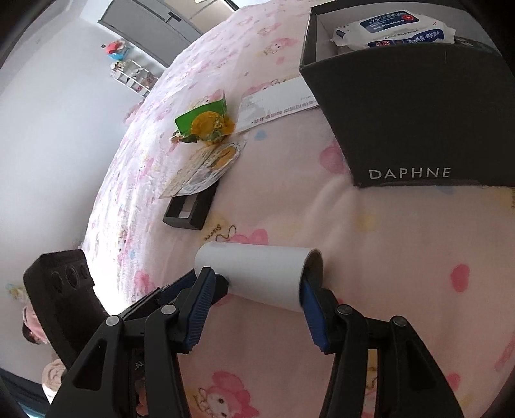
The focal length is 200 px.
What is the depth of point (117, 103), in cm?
167.0
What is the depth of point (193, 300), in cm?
8.2
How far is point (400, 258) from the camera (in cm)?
10.3
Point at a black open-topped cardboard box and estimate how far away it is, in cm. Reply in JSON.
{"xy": [408, 118], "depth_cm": 7.3}
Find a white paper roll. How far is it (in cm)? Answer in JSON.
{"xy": [260, 273], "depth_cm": 11.7}
